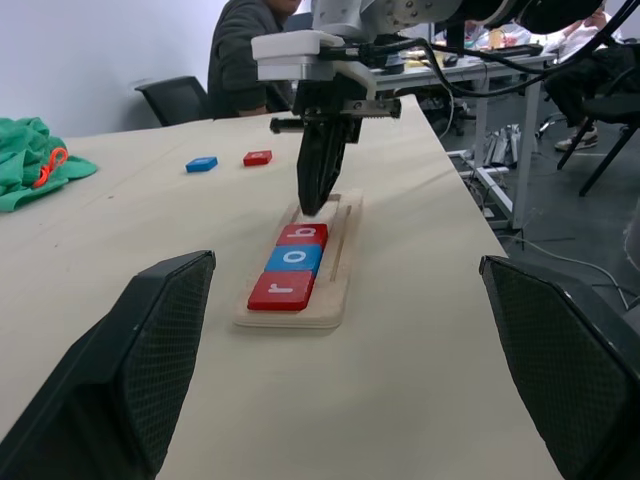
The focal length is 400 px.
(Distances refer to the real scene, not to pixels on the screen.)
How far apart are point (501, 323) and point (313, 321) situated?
11.4cm

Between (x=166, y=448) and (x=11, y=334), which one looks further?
(x=11, y=334)

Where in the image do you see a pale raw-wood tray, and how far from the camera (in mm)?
[340,261], 237 mm

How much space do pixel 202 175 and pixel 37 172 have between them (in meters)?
0.214

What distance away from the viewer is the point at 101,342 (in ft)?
0.201

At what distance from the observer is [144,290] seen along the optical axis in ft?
0.234

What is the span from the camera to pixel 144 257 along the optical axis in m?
0.288

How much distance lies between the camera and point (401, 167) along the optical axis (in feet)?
1.296

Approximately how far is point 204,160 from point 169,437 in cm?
44.6

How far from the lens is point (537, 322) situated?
0.077m

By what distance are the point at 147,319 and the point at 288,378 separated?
0.376 feet

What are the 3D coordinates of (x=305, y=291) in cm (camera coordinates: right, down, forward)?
(-0.8, 2.6, 20.8)

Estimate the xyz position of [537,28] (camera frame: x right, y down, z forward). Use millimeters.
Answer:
(170, -167, 303)

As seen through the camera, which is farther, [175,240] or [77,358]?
[175,240]

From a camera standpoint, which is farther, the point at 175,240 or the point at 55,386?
the point at 175,240

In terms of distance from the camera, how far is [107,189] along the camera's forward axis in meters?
0.453

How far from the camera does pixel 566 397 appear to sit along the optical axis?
6.8cm

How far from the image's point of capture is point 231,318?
0.211 metres
